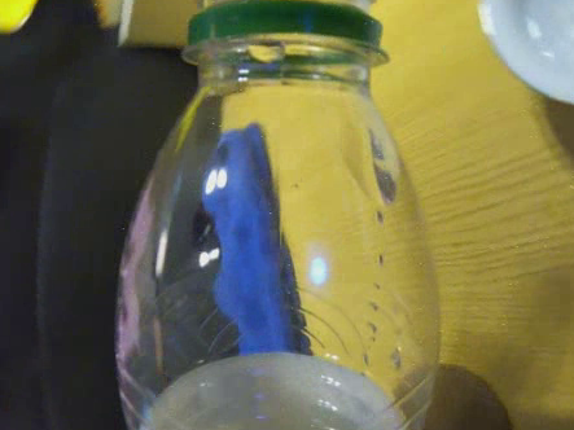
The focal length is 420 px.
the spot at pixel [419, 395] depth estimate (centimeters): 7.2
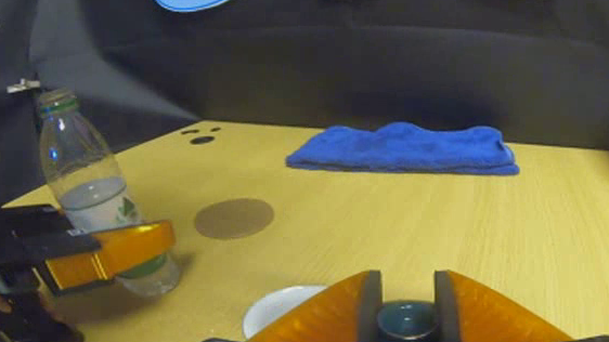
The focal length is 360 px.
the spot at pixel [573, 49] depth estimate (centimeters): 37.8
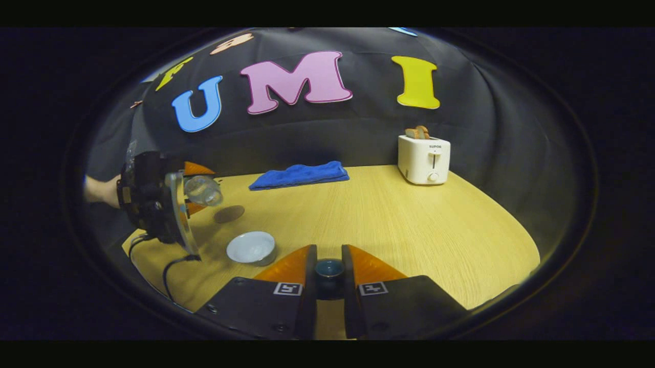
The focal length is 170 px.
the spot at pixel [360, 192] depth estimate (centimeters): 44.7
